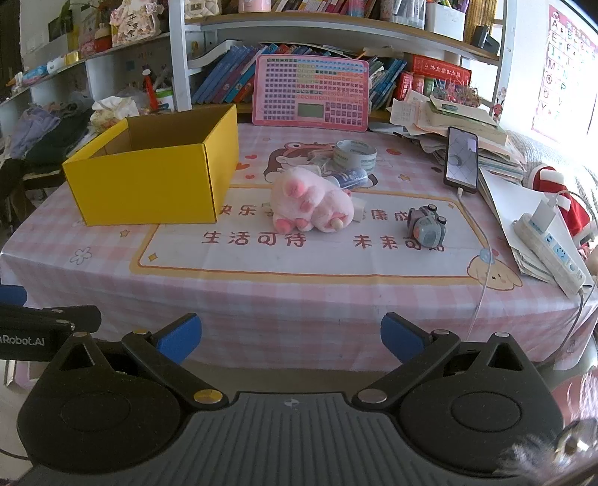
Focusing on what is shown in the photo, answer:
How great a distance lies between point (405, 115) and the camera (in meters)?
0.60

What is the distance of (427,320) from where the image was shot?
28.5cm

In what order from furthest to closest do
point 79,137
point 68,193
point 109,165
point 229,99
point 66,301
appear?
point 229,99, point 79,137, point 68,193, point 66,301, point 109,165

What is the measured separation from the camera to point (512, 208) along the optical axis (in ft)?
1.38

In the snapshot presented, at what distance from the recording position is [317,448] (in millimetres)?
41

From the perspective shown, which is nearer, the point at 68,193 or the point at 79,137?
the point at 68,193

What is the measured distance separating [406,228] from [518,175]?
0.48m

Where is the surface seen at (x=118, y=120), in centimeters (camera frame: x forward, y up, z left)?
(57.4, 33.5, 45.3)

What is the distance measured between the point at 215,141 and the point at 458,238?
0.39 m

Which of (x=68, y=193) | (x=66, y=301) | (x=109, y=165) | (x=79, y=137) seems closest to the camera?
(x=109, y=165)

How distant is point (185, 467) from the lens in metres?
0.03

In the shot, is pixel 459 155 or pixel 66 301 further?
pixel 459 155

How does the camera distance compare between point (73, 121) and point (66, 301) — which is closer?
point (66, 301)

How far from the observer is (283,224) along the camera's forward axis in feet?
1.17

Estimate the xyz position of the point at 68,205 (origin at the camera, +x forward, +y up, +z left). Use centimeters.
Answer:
(42.3, 8.6, 44.9)

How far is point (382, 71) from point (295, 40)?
332 mm

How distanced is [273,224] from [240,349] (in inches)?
6.90

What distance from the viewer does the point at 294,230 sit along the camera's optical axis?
0.37 m

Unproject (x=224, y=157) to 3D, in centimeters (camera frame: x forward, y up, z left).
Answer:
(41.6, 14.3, 10.4)

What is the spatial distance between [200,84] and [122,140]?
43.4cm

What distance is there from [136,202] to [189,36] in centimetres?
66.6

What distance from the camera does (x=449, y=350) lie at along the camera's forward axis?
0.07m

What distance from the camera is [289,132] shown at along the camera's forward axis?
671 millimetres
